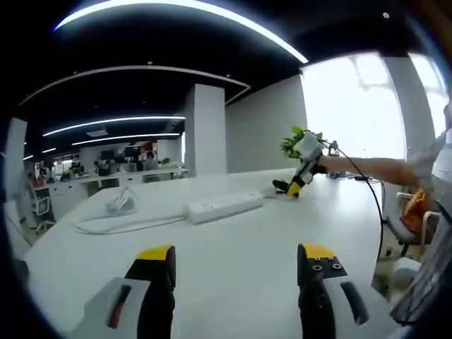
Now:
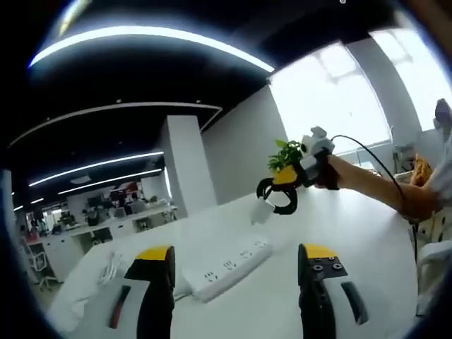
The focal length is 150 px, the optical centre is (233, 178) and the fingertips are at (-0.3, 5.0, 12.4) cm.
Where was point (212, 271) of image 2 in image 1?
[209, 203]
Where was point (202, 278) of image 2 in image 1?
[199, 206]
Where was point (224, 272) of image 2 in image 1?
[218, 205]
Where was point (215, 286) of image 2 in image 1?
[208, 214]
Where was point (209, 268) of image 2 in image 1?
[207, 202]
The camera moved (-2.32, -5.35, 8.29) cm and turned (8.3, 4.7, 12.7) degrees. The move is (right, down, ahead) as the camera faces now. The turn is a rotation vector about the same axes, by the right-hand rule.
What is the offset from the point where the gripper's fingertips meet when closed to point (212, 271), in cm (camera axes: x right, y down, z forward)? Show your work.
Match in image 1: (209, 203)
Lens distortion: too large to triangulate
Estimated depth ≈ 23.8 cm
Right of the camera ≈ -3.9 cm
Down from the camera ≈ 17.3 cm
Offset = (right, down, depth) - fingertips = (-3.9, 17.3, 23.8) - (-0.3, 5.0, 12.4) = (-3.6, 12.3, 11.4) cm
Between the fingers? no
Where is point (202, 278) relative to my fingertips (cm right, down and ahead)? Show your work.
Match in image 1: (199, 206)
Lens distortion: too large to triangulate
Estimated depth ≈ 21.8 cm
Right of the camera ≈ -5.4 cm
Down from the camera ≈ 17.7 cm
Offset = (right, down, depth) - fingertips = (-5.4, 17.7, 21.8) - (-0.3, 5.0, 12.4) = (-5.1, 12.7, 9.4) cm
Between the fingers? no
